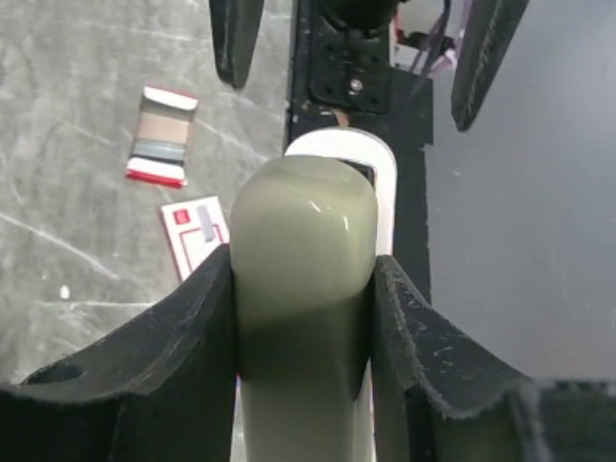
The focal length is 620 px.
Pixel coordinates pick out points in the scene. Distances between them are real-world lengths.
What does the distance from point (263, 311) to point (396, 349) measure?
4.0 cm

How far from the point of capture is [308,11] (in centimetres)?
50.5

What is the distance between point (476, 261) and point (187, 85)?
26.3 centimetres

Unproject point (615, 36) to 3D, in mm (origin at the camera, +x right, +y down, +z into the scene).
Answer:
(332, -210, 636)

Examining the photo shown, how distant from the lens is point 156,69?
45.3 centimetres

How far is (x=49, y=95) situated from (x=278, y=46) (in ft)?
0.585

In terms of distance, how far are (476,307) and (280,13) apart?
0.942ft

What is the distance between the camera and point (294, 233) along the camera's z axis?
11.9 centimetres

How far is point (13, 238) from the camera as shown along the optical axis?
387mm

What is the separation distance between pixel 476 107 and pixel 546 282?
0.408 m

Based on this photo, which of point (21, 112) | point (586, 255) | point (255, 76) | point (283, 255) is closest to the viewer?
point (283, 255)

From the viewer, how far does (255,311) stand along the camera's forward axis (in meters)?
0.128

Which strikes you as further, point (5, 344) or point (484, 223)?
point (484, 223)

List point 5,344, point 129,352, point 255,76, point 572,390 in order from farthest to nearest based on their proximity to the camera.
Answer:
point 255,76
point 5,344
point 129,352
point 572,390

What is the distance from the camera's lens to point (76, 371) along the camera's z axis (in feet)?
0.261

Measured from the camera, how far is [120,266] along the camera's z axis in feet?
1.322

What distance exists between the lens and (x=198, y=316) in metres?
0.102

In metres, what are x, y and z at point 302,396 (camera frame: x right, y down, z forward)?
(-0.001, 0.036, 0.135)

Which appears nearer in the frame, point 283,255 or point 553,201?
point 283,255

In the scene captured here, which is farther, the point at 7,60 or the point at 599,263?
the point at 599,263

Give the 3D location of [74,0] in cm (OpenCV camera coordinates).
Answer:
(-17.1, -17.0, 44.9)

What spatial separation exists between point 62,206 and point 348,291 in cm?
32.7

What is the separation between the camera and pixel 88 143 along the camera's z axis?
1.379 feet
